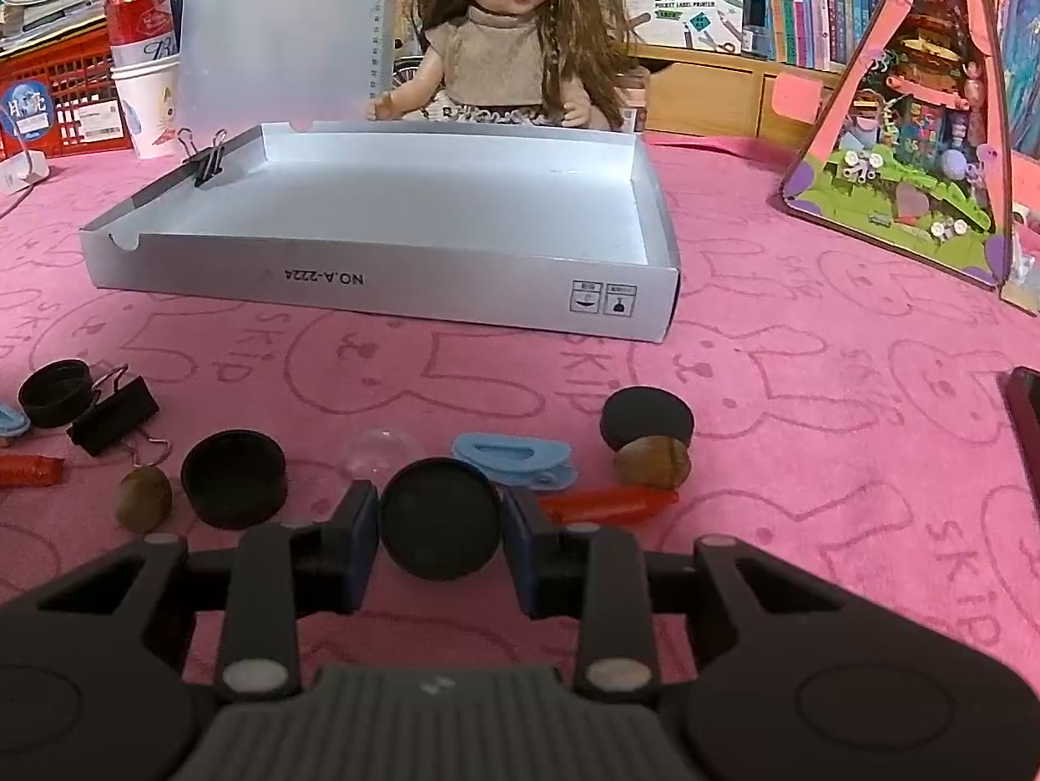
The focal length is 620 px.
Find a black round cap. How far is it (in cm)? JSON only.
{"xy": [441, 519], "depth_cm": 13.2}
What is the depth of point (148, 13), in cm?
47.4
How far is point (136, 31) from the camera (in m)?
0.478
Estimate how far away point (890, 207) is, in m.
0.338
